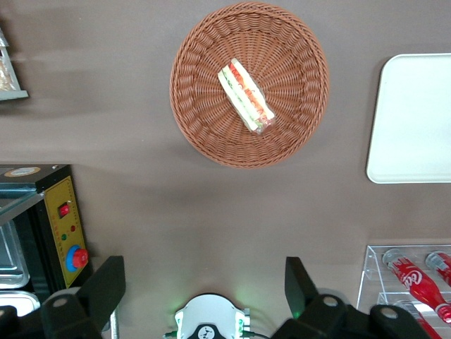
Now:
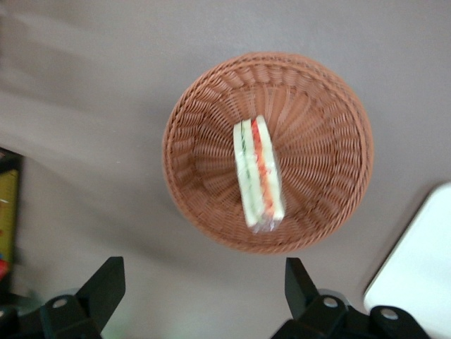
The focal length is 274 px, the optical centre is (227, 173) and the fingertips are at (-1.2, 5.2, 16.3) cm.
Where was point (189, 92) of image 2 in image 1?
[177, 59]
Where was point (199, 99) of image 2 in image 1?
[185, 63]
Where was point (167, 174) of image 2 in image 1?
[183, 128]
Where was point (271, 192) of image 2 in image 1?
[260, 103]
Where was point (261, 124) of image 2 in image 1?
[236, 63]
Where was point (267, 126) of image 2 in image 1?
[241, 64]
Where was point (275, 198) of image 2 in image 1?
[263, 106]
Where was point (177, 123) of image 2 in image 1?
[177, 86]
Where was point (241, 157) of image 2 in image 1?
[230, 91]
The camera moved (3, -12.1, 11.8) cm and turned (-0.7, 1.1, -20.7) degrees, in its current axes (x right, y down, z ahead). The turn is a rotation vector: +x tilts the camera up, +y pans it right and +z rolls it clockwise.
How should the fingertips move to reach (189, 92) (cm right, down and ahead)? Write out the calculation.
Match in image 1: (177, 59)
Lens distortion: small
With the camera's turn undone = (177, 59) rotated by (0.7, -1.1, 20.7) degrees = (216, 43)
Parallax in y = 43 − 92 = -49 px
Pixels from centre = 43 − 173 = -130 px
Depth = (focal length × move down − pixels from centre × move ahead) / parallax = (274 × (-12.1) − (-130) × 11.8) / (-49) = (-3315.4 − (-1534)) / (-49) = -1781.4 / (-49) = 36.4 cm
Right of the camera = (x − centre x) × depth / focal length = (189 − 227) × 36.4 / 274 = -5.0 cm
Down from the camera = (y − centre y) × depth / focal length = (92 − 173) × 36.4 / 274 = -10.8 cm
Offset = (right, down, depth) − fingertips = (-5.0, -10.8, 36.4) − (-1.2, 5.2, 16.3) = (-3.8, -16.0, 20.1) cm
Between the fingers? no
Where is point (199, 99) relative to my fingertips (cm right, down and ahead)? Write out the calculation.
Match in image 1: (185, 63)
Lens distortion: small
With the camera's turn undone = (185, 63) rotated by (0.7, -1.1, 20.7) degrees = (222, 50)
Parallax in y = 50 − 99 = -49 px
Pixels from centre = 50 − 173 = -123 px
Depth = (focal length × move down − pixels from centre × move ahead) / parallax = (274 × (-12.1) − (-123) × 11.8) / (-49) = (-3315.4 − (-1451.4)) / (-49) = -1864 / (-49) = 38.0 cm
Right of the camera = (x − centre x) × depth / focal length = (199 − 227) × 38.0 / 274 = -3.9 cm
Down from the camera = (y − centre y) × depth / focal length = (99 − 173) × 38.0 / 274 = -10.3 cm
Offset = (right, down, depth) − fingertips = (-3.9, -10.3, 38.0) − (-1.2, 5.2, 16.3) = (-2.7, -15.5, 21.7) cm
Between the fingers? no
